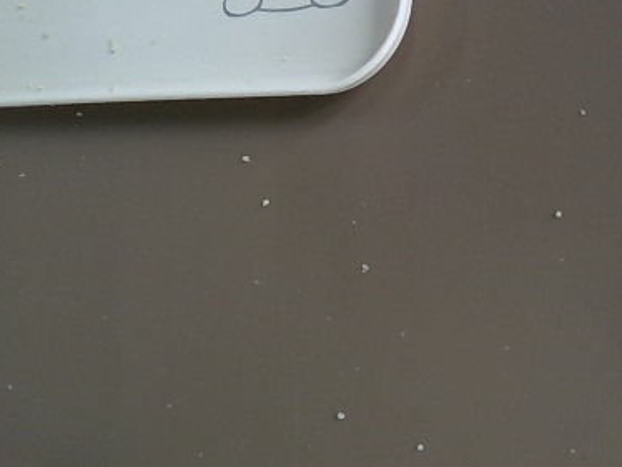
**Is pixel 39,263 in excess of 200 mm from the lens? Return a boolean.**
true

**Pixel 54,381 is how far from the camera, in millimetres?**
367

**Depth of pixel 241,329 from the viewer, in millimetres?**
313

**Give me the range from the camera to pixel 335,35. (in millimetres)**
292

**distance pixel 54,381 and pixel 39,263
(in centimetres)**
5.4

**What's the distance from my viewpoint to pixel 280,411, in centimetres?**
30.3

